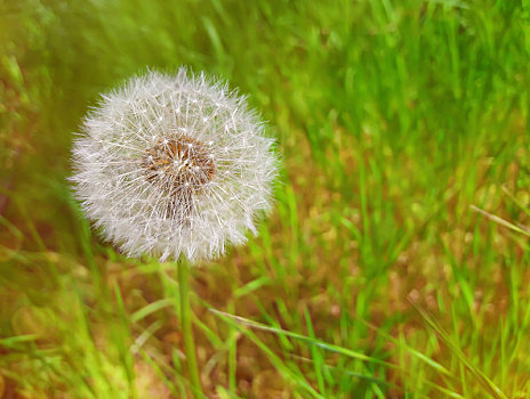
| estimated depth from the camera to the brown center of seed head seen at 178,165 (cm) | 17.8 |
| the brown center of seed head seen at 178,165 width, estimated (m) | 0.016 |
